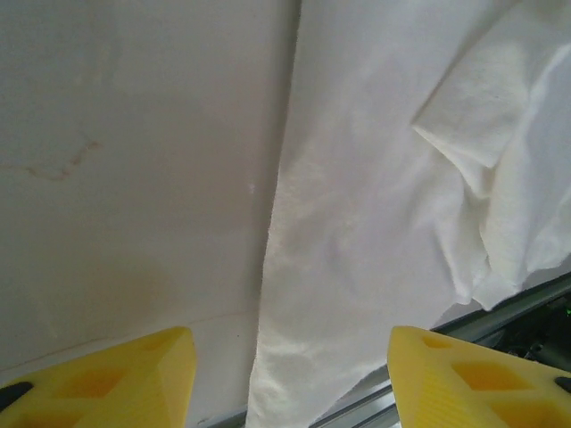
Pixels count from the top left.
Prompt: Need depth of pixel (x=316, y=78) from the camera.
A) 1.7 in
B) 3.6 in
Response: B

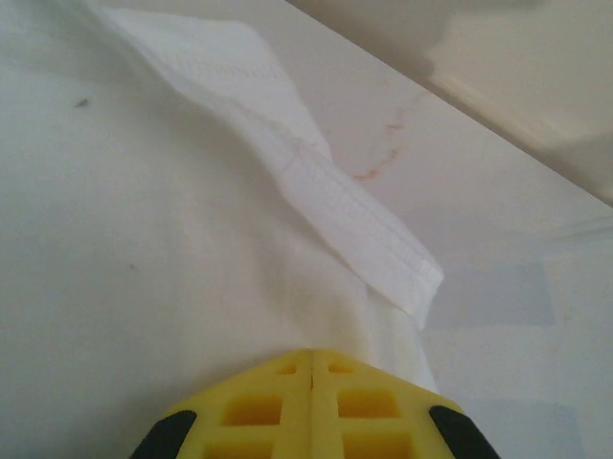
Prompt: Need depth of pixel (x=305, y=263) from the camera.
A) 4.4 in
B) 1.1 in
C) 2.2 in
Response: A

